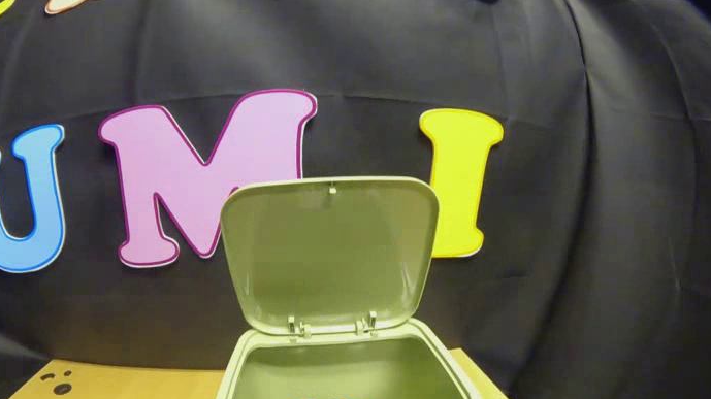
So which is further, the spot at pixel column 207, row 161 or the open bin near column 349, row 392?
spot at pixel column 207, row 161
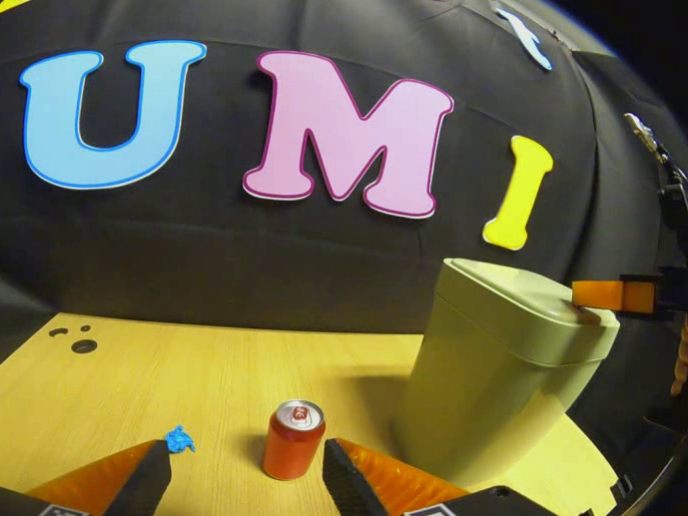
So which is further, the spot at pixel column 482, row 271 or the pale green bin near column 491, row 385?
spot at pixel column 482, row 271
